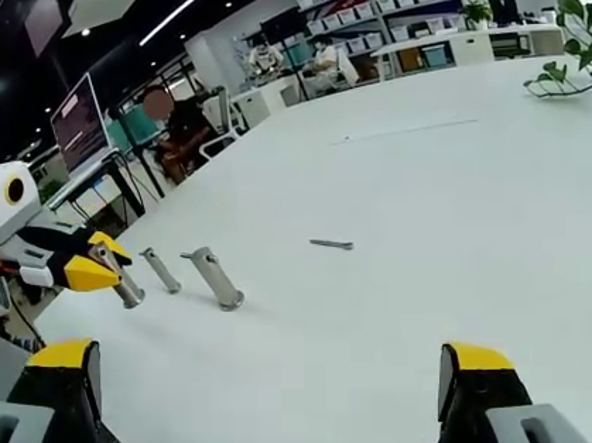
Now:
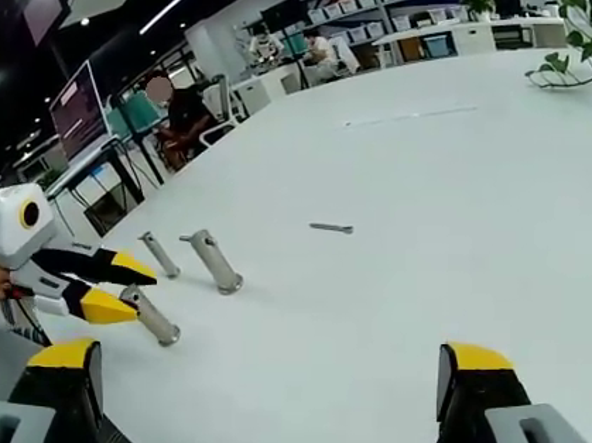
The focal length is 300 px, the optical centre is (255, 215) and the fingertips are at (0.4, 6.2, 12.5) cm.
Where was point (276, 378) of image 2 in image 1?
[275, 392]
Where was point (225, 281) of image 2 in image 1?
[226, 298]
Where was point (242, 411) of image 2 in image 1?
[241, 423]
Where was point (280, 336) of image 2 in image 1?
[280, 352]
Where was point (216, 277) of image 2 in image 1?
[218, 294]
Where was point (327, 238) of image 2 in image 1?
[326, 254]
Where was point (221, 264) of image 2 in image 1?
[222, 281]
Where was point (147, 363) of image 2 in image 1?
[147, 373]
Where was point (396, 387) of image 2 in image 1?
[394, 395]
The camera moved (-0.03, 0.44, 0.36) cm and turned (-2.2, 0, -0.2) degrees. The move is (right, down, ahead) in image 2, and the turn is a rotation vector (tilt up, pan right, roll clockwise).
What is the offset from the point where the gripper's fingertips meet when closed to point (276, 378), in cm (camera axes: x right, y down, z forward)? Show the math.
Match in image 1: (275, 392)
Lens distortion: too large to triangulate
Depth by eye: about 18.0 cm
Right of the camera: about 1.4 cm
Down from the camera: about 11.1 cm
From the fingertips = (right, down, depth) - fingertips = (1.4, 11.1, 18.0) - (0.4, 6.2, 12.5) = (1.0, 4.9, 5.5) cm
If I closed now, would that point be between the fingertips? no
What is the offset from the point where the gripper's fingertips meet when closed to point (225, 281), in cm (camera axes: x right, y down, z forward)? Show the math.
Match in image 1: (226, 298)
Lens distortion: small
Corrected for the turn = (226, 298) rotated by (2.2, 0, 0.2) degrees = (226, 286)
Parallax in y = 286 - 281 = 5 px, too small to triangulate
Depth by eye: about 27.7 cm
Right of the camera: about -2.8 cm
Down from the camera: about 6.3 cm
From the fingertips = (right, down, depth) - fingertips = (-2.8, 6.3, 27.7) - (0.4, 6.2, 12.5) = (-3.2, 0.1, 15.2) cm
If I closed now, would that point be between the fingertips? no
